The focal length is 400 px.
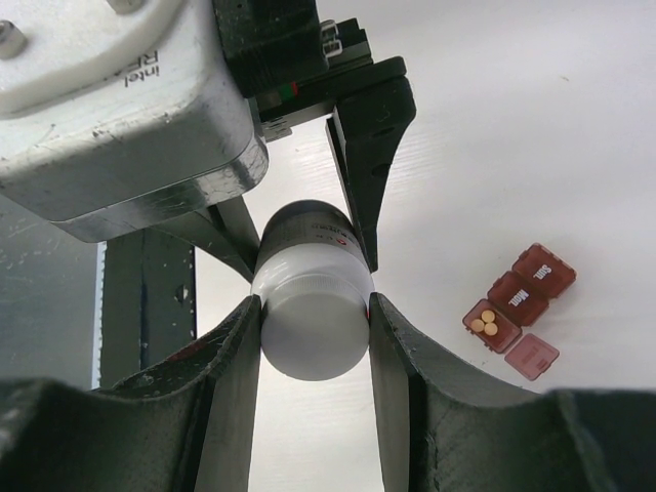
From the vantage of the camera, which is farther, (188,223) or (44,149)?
(188,223)

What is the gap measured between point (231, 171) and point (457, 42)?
15.70 inches

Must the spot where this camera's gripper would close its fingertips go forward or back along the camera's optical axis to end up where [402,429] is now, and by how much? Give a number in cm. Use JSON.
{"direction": "back", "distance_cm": 6.5}

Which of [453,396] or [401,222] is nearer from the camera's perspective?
[453,396]

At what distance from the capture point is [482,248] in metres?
0.343

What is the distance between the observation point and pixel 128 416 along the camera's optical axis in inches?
1.68

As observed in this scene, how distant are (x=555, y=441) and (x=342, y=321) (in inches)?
4.02

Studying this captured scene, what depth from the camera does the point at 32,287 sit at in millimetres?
489

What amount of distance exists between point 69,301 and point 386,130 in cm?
48.3

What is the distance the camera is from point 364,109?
0.373 ft

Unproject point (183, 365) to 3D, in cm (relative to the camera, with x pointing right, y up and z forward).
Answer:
(-3.0, -2.4, 8.3)

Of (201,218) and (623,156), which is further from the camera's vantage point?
(623,156)

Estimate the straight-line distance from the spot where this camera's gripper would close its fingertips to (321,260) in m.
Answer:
0.016

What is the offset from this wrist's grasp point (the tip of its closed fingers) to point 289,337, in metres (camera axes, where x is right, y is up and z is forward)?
(-0.010, -0.010, -0.010)

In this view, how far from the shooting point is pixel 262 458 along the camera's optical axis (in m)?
0.363

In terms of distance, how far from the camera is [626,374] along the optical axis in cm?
29.3

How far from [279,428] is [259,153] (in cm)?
34.6

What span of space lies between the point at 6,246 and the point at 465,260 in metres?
0.564

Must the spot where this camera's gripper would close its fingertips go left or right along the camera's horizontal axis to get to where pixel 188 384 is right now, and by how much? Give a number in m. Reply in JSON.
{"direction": "left", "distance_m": 0.021}

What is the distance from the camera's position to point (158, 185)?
0.218 feet

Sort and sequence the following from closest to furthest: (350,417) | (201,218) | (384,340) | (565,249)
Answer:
(384,340), (201,218), (565,249), (350,417)

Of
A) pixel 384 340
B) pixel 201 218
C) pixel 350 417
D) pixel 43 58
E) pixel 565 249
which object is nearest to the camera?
pixel 43 58

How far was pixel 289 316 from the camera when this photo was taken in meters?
0.135

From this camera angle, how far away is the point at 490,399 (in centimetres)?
6.1

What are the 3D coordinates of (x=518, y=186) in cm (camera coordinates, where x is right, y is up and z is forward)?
(16.4, 5.5, 34.4)

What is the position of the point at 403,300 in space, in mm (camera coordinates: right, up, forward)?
(66, -45, 354)

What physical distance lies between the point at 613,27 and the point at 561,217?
17.9 centimetres
